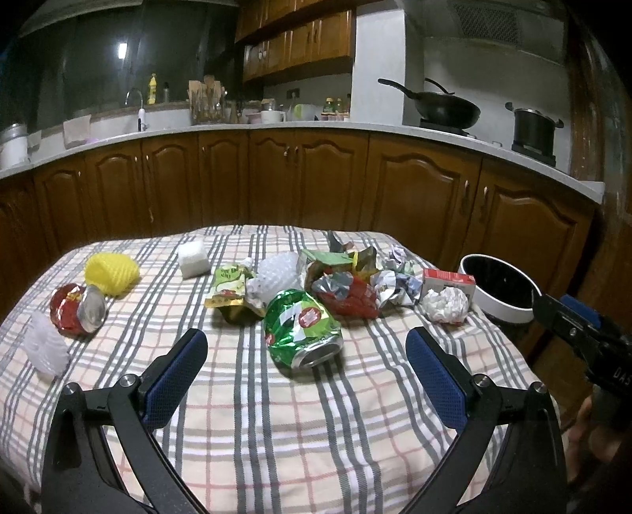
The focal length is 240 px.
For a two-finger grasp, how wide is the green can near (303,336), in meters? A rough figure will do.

~0.07 meters

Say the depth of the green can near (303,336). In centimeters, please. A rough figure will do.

~24 centimeters

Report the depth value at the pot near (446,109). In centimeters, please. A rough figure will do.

~73 centimeters

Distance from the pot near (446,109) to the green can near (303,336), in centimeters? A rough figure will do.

~103 centimeters

